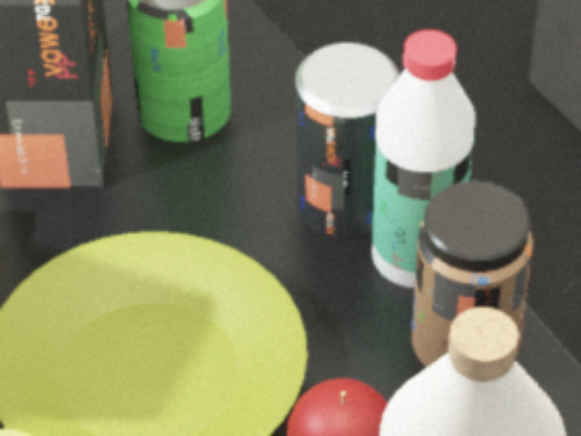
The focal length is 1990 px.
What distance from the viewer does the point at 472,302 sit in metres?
1.187

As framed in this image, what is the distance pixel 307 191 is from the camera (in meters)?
1.314

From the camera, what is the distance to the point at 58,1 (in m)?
1.242

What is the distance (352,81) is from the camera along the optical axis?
125.9 centimetres

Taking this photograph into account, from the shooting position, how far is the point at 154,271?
4.262 feet

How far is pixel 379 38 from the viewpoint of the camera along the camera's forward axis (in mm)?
2630

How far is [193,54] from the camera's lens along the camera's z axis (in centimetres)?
132.7

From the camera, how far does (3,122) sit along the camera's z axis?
4.329 feet
